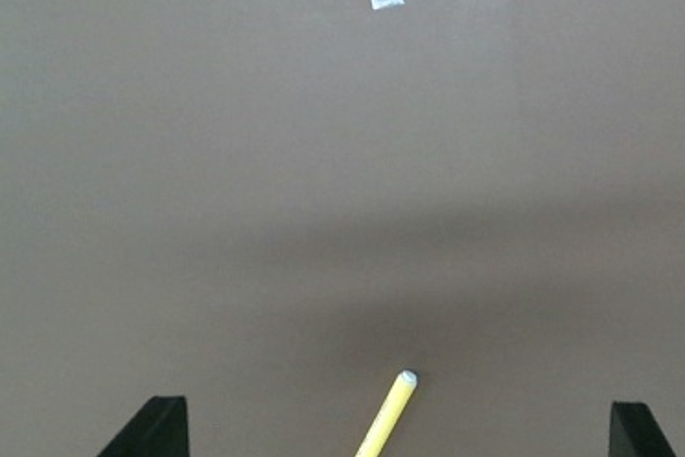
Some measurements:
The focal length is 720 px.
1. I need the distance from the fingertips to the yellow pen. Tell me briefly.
436 millimetres.
